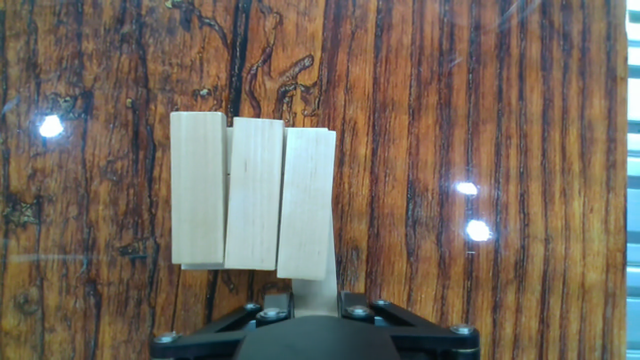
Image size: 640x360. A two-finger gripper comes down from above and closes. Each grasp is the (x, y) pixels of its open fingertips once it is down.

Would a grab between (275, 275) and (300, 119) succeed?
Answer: Yes

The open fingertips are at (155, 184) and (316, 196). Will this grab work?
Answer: No

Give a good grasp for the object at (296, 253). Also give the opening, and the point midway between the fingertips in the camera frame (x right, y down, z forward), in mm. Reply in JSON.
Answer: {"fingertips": [[252, 271], [270, 114]], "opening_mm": 89, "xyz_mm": [-35, 10, 255]}

